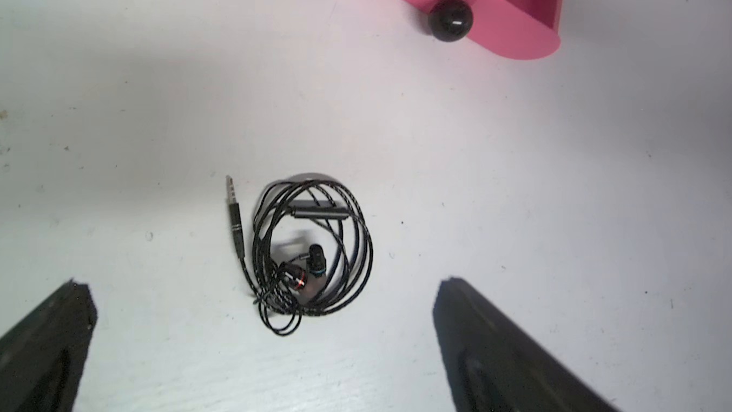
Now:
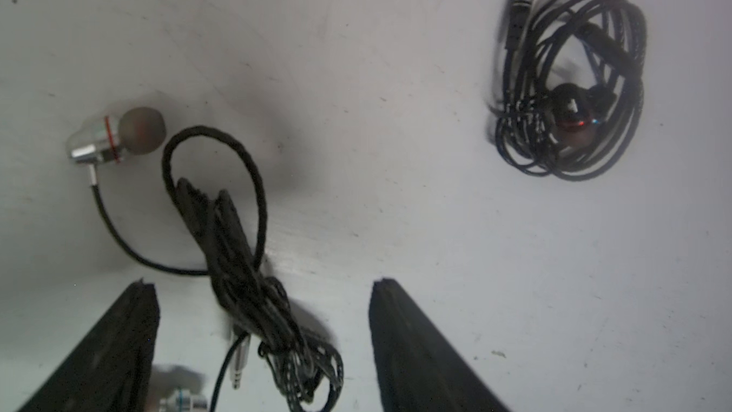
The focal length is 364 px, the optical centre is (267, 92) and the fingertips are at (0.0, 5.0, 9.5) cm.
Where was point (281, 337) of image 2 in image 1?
out of view
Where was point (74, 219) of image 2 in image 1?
out of view
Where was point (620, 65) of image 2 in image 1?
[342, 215]
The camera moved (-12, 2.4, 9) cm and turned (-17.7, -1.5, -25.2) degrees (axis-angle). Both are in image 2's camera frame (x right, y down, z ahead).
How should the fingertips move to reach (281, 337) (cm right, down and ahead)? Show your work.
Same point in image 1: out of view, so can't triangulate
Estimated depth ~ 11.2 cm
Right of the camera ~ 0.5 cm
Down from the camera ~ 7.1 cm
Offset = (right, down, depth) - fingertips = (0.5, 7.1, 11.2) - (0.0, 5.0, 9.5) = (0.5, 2.1, 1.7) cm
Between the fingers? no
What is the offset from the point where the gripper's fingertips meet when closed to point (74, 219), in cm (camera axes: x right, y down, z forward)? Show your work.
Same point in image 1: out of view, so can't triangulate
Estimated depth ~ 10.0 cm
Right of the camera ~ -5.3 cm
Down from the camera ~ 3.3 cm
Offset = (right, down, depth) - fingertips = (-5.3, 3.3, 10.0) - (0.0, 5.0, 9.5) = (-5.3, -1.7, 0.5) cm
Between the fingers? no
